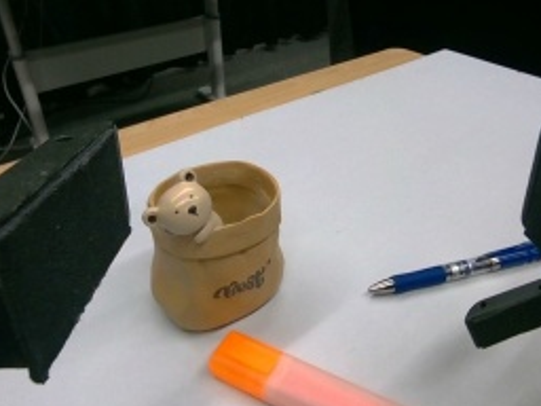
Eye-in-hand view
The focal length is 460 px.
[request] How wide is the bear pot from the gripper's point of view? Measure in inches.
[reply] 2.8 in
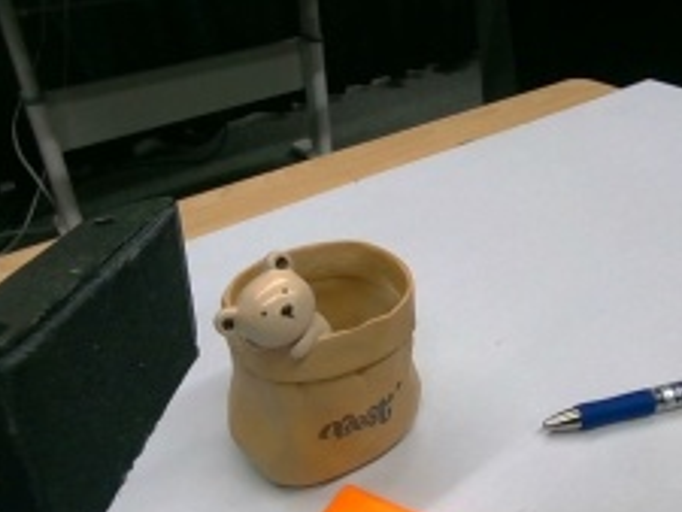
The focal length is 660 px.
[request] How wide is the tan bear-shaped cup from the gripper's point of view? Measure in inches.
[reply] 2.9 in
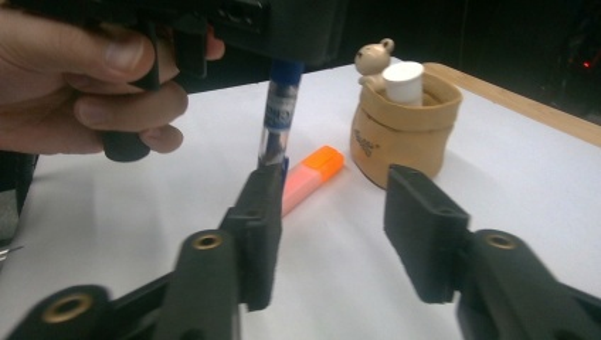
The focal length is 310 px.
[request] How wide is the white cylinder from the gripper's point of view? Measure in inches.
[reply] 1.0 in
